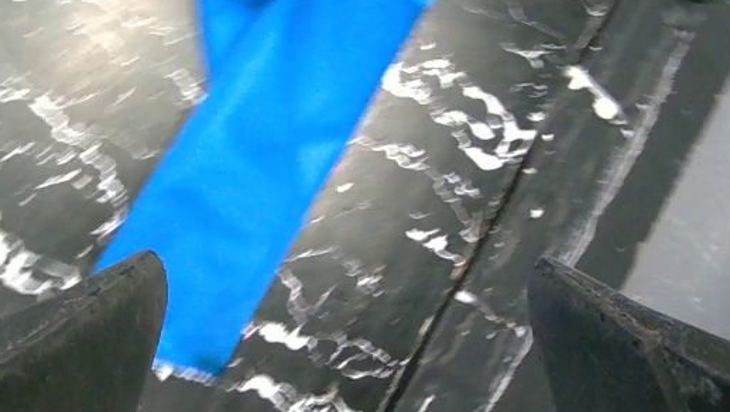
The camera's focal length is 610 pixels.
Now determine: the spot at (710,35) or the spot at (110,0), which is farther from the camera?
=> The spot at (710,35)
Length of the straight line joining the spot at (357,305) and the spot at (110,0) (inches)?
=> 8.9 in
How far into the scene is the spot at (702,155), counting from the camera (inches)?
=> 18.4 in
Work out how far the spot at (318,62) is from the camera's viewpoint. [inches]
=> 13.4 in
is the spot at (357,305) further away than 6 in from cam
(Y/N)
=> Y
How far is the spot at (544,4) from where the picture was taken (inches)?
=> 15.9 in
